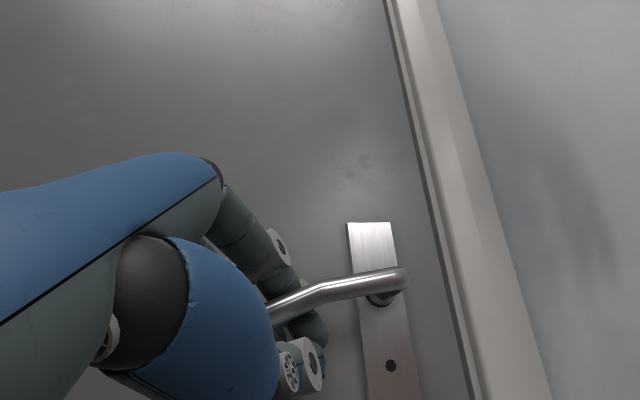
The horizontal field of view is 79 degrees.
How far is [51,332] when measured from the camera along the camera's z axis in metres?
0.078

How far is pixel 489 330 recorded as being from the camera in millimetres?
307

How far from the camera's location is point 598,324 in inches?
13.33

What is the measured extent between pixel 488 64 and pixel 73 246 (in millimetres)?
469

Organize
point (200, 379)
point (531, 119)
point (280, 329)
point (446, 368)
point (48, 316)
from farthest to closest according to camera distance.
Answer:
point (531, 119), point (446, 368), point (280, 329), point (200, 379), point (48, 316)

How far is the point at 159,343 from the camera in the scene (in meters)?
0.107

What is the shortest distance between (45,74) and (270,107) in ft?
0.633

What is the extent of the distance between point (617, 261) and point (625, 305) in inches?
1.65

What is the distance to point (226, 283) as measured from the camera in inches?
4.87

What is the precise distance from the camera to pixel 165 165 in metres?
0.153

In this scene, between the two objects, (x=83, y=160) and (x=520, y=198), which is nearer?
(x=83, y=160)

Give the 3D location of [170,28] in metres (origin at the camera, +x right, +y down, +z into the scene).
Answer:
(-0.147, -0.169, 0.382)

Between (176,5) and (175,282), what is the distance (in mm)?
376

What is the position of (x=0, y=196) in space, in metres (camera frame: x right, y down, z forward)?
(-0.075, -0.001, 0.091)

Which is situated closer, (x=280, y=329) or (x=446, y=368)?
(x=280, y=329)

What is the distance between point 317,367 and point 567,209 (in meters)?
0.308

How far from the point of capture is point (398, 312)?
0.307 m

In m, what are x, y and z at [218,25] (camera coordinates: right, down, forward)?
(-0.103, -0.178, 0.397)

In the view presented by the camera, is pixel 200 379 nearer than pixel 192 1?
Yes

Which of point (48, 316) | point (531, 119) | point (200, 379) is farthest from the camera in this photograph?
point (531, 119)

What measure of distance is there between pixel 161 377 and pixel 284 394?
0.197 ft

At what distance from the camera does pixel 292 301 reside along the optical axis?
0.236m

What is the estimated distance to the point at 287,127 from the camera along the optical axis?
36.3 cm
